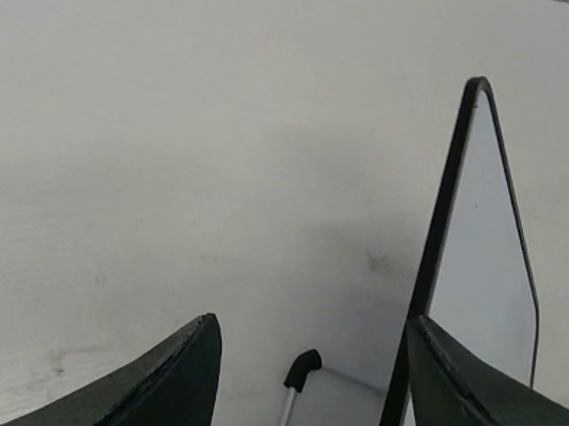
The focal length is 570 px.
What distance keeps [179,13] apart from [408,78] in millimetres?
180

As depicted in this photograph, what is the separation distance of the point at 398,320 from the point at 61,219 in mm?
202

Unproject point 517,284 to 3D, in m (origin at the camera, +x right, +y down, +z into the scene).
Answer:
(0.131, 0.040, 0.306)

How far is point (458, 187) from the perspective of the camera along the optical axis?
0.659ft

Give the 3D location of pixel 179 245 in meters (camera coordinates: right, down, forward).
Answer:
(-0.057, 0.018, 0.315)

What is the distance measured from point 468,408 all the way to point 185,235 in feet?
0.83

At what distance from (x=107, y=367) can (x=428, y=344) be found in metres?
0.20

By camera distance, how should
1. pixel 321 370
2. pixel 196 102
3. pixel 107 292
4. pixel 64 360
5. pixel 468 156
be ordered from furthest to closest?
1. pixel 196 102
2. pixel 321 370
3. pixel 107 292
4. pixel 64 360
5. pixel 468 156

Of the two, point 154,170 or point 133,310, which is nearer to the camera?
point 133,310

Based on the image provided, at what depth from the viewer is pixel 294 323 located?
320 mm

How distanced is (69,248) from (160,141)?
8.4 cm

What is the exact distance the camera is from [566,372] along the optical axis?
0.39 m

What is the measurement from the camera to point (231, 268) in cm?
32.0

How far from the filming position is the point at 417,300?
174mm

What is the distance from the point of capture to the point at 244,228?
13.20 inches

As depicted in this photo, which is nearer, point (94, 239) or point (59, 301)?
point (59, 301)

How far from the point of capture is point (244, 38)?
1.314ft

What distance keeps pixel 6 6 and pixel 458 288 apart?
293 millimetres

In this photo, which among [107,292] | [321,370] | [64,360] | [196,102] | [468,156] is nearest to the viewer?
[468,156]

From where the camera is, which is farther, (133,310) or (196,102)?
(196,102)

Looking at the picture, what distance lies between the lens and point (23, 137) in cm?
30.9

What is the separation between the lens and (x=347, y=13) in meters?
0.46

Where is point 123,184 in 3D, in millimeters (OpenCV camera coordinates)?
(-87, -15, 318)
